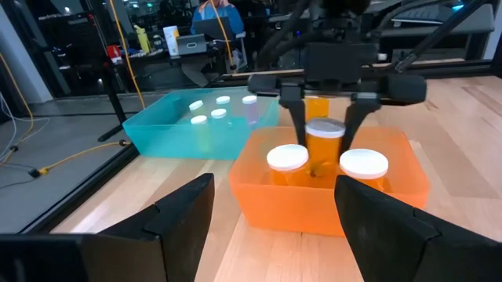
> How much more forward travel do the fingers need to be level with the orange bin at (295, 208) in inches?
5.0 inches
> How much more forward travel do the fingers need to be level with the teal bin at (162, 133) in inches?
12.1 inches
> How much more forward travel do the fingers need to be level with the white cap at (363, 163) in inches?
5.6 inches
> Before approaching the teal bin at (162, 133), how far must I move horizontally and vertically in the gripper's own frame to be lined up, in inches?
left: 6.4 inches, down: 2.9 inches
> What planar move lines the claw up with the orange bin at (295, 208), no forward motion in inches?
right: 1.3 inches, down: 3.8 inches
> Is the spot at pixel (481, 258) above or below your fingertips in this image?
below
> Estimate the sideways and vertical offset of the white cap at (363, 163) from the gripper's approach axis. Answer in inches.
right: 4.0 inches, down: 2.1 inches
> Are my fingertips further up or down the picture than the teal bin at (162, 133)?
down
